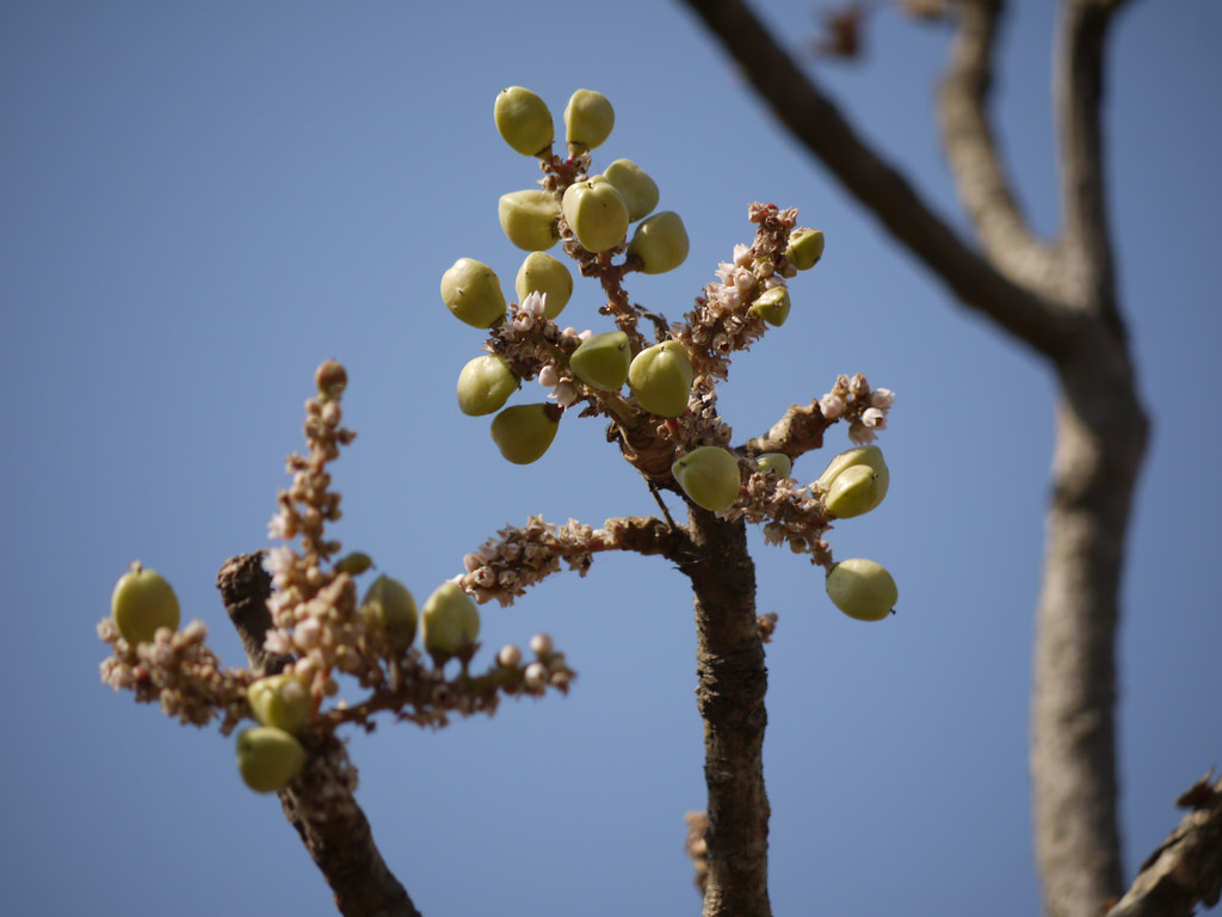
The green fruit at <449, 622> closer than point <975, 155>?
no
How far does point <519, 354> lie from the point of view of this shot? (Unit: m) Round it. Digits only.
0.38
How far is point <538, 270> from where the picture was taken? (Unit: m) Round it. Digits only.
0.40
